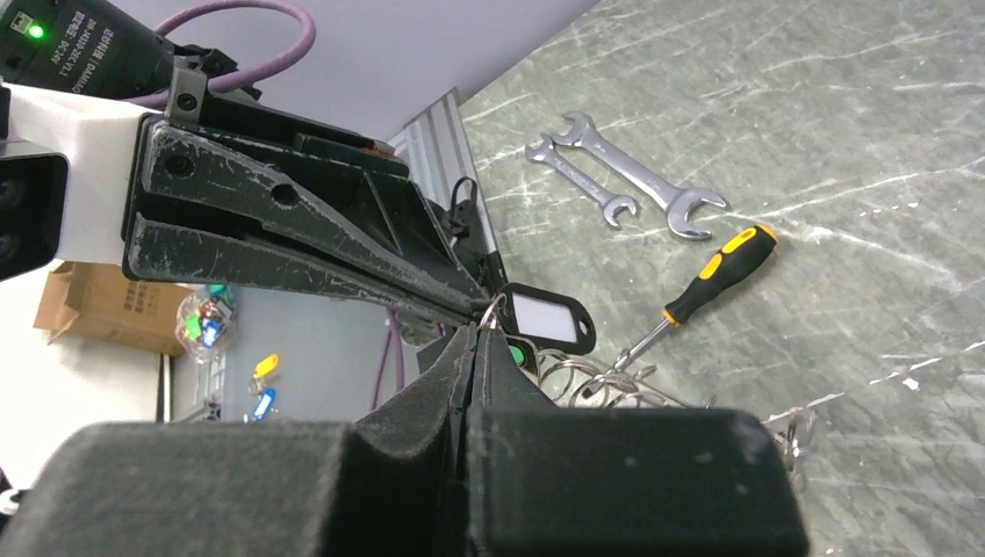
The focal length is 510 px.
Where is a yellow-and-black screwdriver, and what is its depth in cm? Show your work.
Position in the image: (747, 250)
Opposite edges: (614, 371), (771, 229)
Span in the image = √((771 − 614)² + (371 − 229)²) = 212 px
Real span ≈ 16.5 cm
Depth = focal length × real span / span in the image = 510 × 16.5 / 212 = 39.7 cm
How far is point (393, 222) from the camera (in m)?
0.206
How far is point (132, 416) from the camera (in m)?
2.299
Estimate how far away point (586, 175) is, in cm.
52.1
